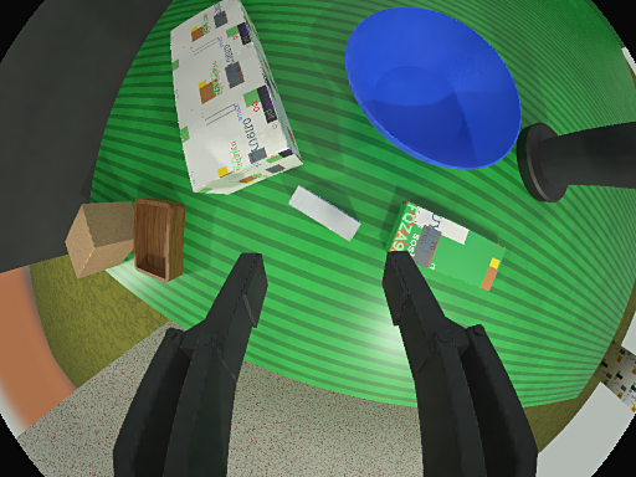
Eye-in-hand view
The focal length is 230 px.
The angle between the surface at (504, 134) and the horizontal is 75 degrees.
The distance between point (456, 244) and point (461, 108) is 12.8 cm.
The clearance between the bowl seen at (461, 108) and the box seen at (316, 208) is 6.1 cm.
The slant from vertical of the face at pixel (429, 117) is 90 degrees.
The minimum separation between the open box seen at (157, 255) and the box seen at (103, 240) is 0.6 cm.
